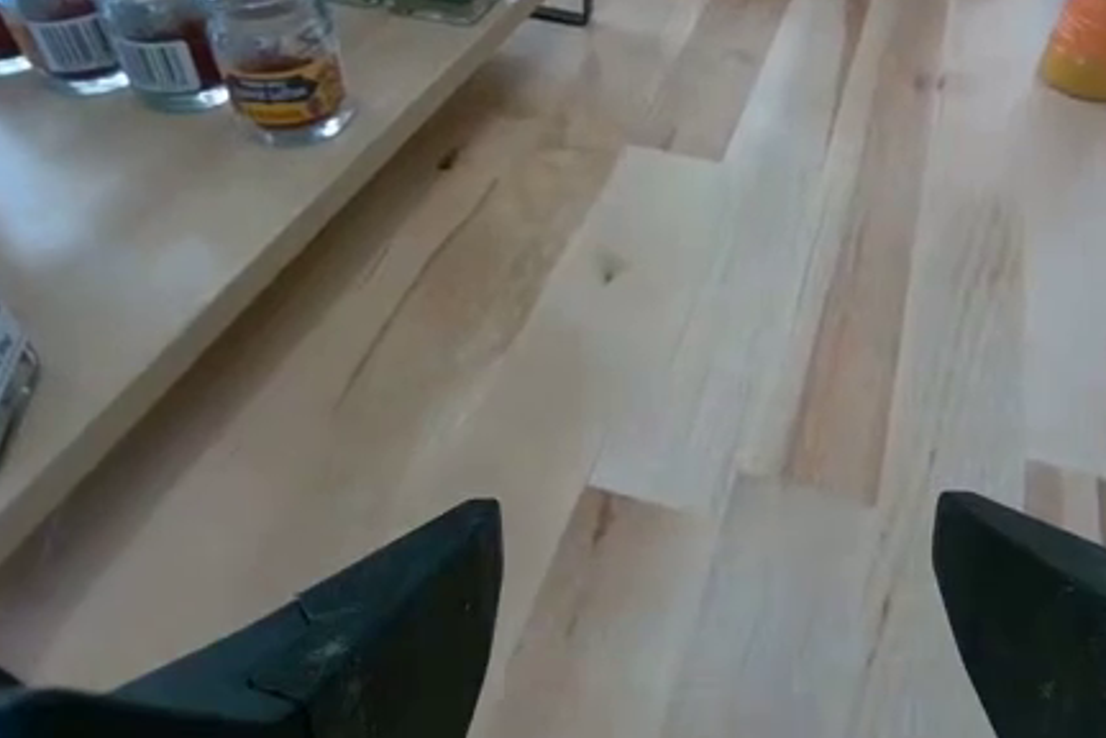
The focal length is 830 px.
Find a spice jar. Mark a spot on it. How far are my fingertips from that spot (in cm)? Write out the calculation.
Where the fingertips would meet: at (709, 535), depth ≈ 11.0 cm
Spice jar: at (272, 32), depth ≈ 26.4 cm
Ahead = object depth − fingertip depth = 26.4 − 11.0 = 15.4 cm
Right of the fingertips ≈ -12.5 cm
Down from the fingertips ≈ -13.4 cm
Total distance = √(ahead² + right² + down²) = √(15.4² + (-12.5)² + (-13.4)²) = 23.9 cm
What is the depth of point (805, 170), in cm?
36.8
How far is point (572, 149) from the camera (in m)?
0.373
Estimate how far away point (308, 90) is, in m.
0.281
